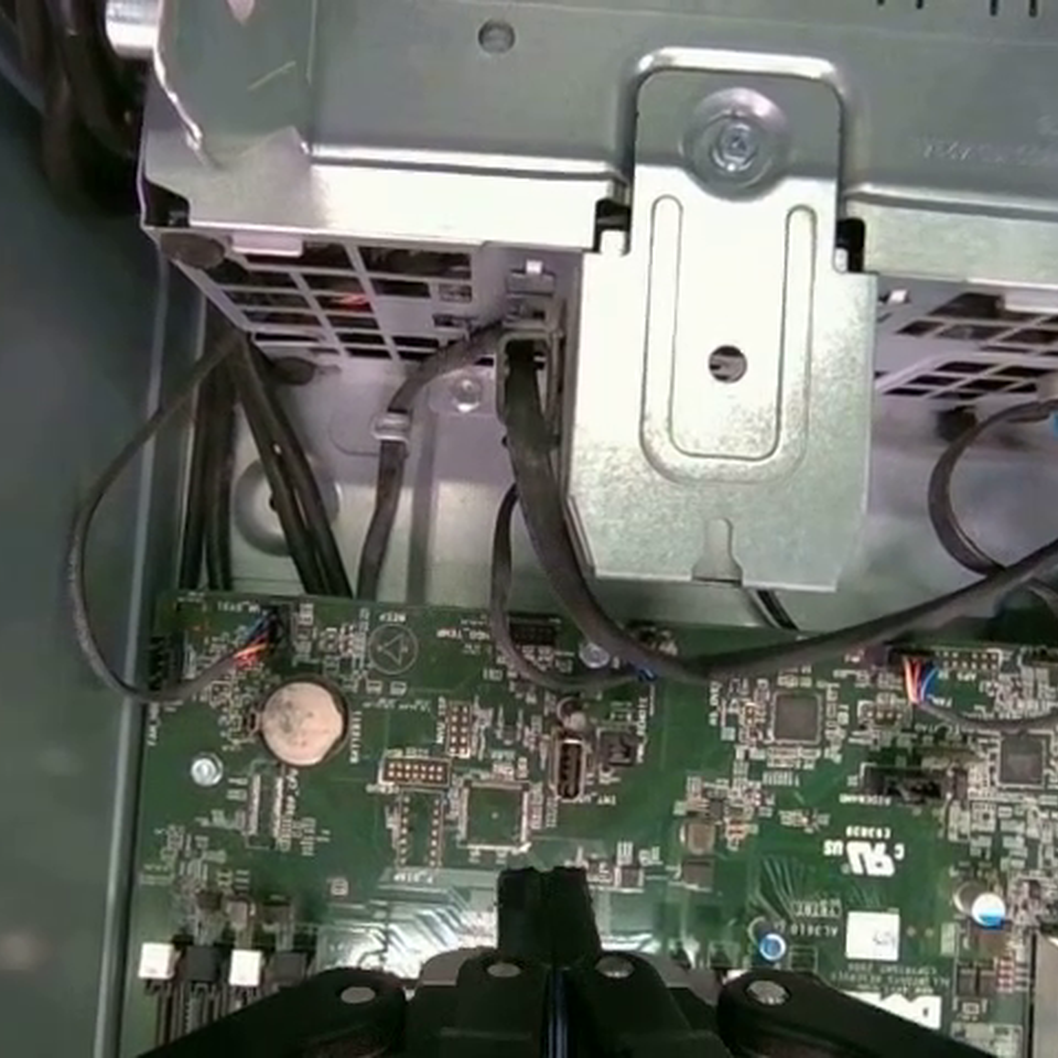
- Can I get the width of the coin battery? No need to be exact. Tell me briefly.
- Around 23 mm, I'd say.
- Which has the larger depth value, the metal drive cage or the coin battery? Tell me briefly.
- That would be the coin battery.
